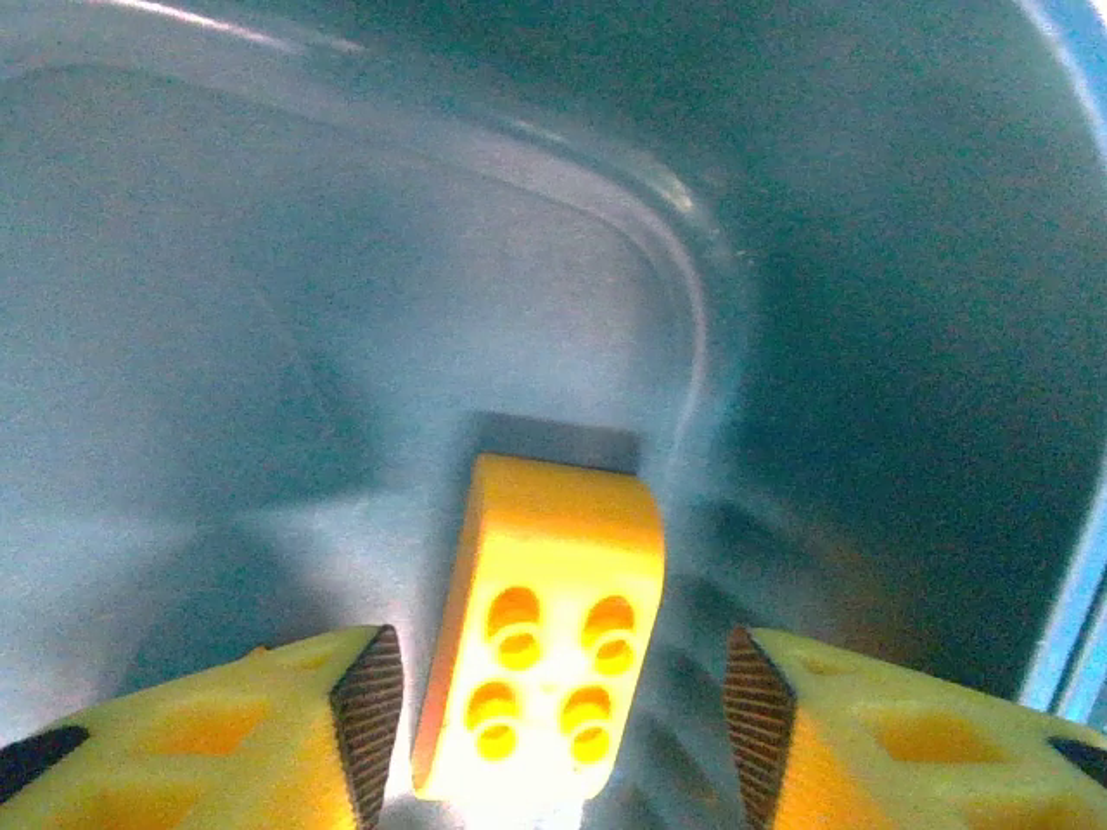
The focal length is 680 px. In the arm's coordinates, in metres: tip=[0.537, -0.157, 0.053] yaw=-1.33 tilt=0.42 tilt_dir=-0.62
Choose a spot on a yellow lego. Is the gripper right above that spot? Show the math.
Yellow lego: pixel (559, 571)
Where the gripper would land: (537, 619)
Error right in the picture ≈ 0.004 m
Error up in the picture ≈ 0.007 m
Picture right, in the arm's axes = (cos(yaw), sin(yaw)) = (cos(-1.33), sin(-1.33)) = (0.238, -0.971)
Picture up, in the arm's axes = (-sin(yaw), cos(yaw)) = (0.971, 0.238)
Move = error right · picture right + error up · picture up = 0.004 · (0.238, -0.971) + 0.007 · (0.971, 0.238) = (0.008, -0.002) m
New position = tip + move = (0.537, -0.157) + (0.008, -0.002) = (0.545, -0.159) m
Distance to move = √(0.008² + (-0.002)²) = 0.008 m
Lined up (within 0.02 m)? 0.008 < 0.02, so yes
